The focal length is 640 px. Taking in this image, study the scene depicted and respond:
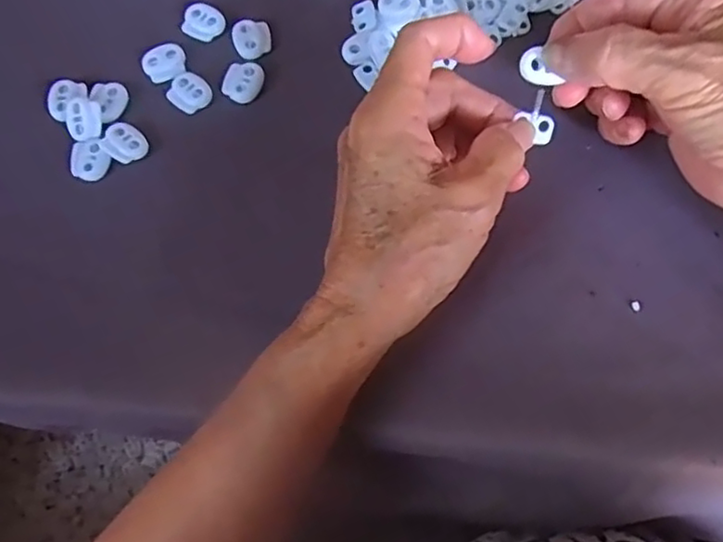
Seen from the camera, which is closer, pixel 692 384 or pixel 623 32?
pixel 623 32

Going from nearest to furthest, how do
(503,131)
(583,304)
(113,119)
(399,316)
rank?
(399,316) < (503,131) < (583,304) < (113,119)

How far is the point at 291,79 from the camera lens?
1.086ft

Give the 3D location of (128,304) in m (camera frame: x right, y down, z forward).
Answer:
(-0.112, 0.016, 0.304)

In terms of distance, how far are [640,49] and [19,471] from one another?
2.735 feet

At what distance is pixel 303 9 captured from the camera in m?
0.342

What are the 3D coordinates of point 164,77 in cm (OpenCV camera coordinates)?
(-10.2, -10.0, 33.0)

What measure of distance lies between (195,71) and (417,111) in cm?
14.2

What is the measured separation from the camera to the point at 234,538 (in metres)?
0.240

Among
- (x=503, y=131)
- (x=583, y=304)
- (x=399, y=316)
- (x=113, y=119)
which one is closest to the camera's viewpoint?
(x=399, y=316)

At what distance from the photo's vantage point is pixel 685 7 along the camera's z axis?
0.831 feet

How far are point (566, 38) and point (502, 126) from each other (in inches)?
1.69

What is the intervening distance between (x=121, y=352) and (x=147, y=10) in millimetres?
188

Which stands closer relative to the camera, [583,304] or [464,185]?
[464,185]

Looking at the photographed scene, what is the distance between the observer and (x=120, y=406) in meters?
0.293

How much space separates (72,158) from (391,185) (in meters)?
0.178

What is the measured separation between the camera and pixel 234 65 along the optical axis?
12.99 inches

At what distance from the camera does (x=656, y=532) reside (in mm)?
355

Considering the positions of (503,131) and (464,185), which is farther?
(503,131)

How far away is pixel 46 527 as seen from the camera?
2.494 feet

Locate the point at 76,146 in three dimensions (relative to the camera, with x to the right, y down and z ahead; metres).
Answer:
(-0.144, -0.063, 0.321)

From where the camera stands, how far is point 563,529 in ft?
1.045

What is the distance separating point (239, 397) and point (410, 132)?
0.121 m
